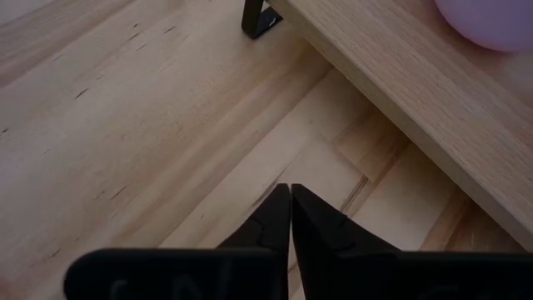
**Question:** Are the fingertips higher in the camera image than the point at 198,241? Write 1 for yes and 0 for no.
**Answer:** 1

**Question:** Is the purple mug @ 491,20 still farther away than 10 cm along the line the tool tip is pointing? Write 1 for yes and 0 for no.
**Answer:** 0

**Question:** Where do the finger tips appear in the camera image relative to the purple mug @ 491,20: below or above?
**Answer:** below

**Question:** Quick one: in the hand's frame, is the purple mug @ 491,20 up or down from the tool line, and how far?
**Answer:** up by 7.1 cm

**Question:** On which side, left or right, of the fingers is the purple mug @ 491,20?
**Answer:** right

